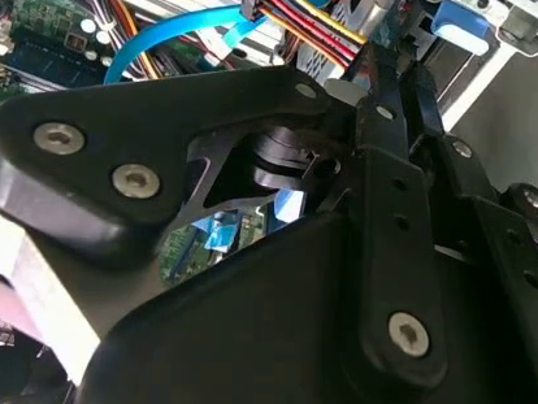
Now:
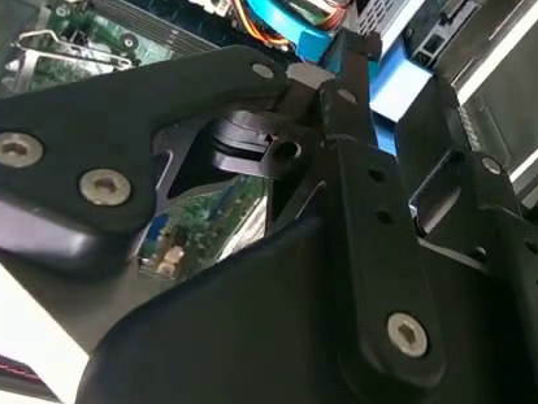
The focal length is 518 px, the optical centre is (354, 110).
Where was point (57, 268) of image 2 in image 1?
on the gripper
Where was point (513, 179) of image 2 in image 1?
hidden
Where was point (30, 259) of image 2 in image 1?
on the gripper
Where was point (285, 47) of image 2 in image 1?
hidden
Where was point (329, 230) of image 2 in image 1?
on the gripper
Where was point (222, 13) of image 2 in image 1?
hidden
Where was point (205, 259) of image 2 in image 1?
hidden
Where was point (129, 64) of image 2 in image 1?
hidden
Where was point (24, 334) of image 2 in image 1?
on the gripper
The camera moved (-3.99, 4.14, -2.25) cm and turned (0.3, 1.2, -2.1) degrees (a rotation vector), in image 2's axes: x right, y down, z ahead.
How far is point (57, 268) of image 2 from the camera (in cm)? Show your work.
In image 1: it moves with the camera, so can't triangulate
Estimated depth ≈ 6.3 cm
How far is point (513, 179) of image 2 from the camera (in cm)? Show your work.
In image 1: hidden, so can't triangulate
Estimated depth ≈ 22.4 cm
